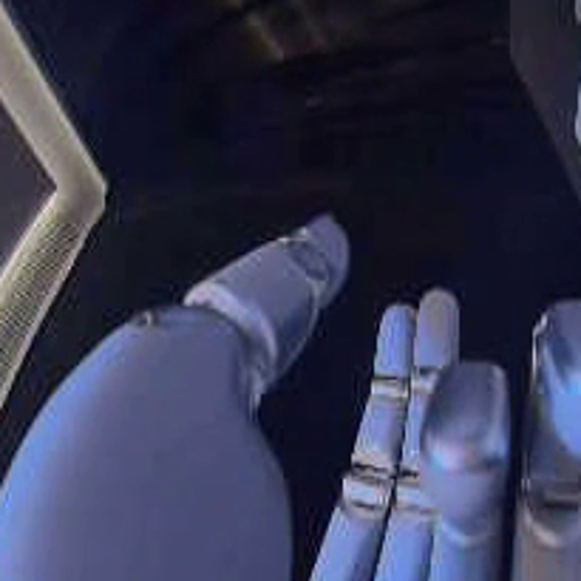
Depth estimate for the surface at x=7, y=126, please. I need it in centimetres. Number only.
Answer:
147.8
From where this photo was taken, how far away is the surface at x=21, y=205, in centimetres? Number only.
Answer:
156.9
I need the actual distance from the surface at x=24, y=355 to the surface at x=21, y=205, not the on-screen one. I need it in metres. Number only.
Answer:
0.570
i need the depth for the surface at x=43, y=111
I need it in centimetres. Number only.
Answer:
164.0
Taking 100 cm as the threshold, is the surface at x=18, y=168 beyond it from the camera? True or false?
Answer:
True.
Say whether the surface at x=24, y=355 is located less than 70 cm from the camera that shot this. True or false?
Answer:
False.
